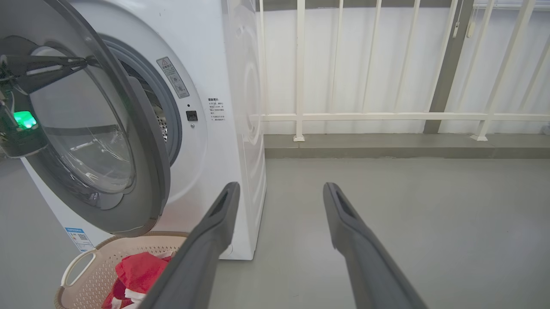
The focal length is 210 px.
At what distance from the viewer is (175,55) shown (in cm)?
38.5

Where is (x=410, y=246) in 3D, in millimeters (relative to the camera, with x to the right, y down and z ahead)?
(409, 282, 624)

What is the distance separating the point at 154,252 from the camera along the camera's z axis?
0.575 metres

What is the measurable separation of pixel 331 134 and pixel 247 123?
2.988ft

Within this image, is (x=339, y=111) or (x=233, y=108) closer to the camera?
(x=233, y=108)

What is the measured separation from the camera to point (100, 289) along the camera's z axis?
503 mm

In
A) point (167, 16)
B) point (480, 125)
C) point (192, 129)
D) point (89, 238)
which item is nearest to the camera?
point (167, 16)

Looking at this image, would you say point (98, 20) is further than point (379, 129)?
No

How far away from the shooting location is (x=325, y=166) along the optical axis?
109.3 cm

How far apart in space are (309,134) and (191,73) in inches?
40.75

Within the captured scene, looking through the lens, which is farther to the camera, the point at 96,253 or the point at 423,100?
the point at 423,100

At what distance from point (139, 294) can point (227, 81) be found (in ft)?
1.557

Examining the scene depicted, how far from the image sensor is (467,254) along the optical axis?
1.897ft

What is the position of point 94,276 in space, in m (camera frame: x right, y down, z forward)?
(-0.442, 0.307, 0.500)

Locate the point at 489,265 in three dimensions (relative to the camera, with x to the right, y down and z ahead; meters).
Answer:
(0.587, 0.310, 0.542)

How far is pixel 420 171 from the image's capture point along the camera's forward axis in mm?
1008

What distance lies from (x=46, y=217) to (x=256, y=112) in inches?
39.87

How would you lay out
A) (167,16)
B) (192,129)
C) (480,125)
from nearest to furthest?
1. (167,16)
2. (192,129)
3. (480,125)

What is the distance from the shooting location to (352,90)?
120.0 centimetres

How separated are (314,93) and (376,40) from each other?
399 mm

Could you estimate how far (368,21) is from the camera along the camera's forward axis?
105.8cm

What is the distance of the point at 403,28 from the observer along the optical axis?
1.065 meters

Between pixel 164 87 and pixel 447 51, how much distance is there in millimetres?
1395
